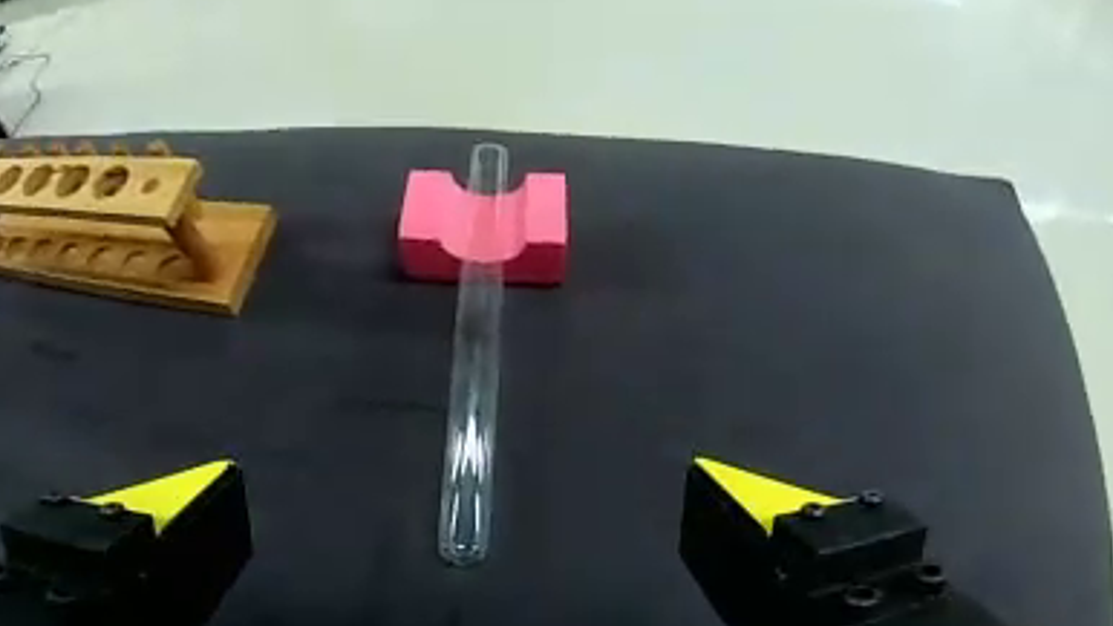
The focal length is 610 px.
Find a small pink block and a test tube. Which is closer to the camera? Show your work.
Small pink block: at (529, 246), depth ≈ 28.3 cm
Test tube: at (465, 529), depth ≈ 23.5 cm
Depths: 23.5 < 28.3
Answer: test tube
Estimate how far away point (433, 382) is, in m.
0.278
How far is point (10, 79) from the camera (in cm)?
197.5
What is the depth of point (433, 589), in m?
0.221
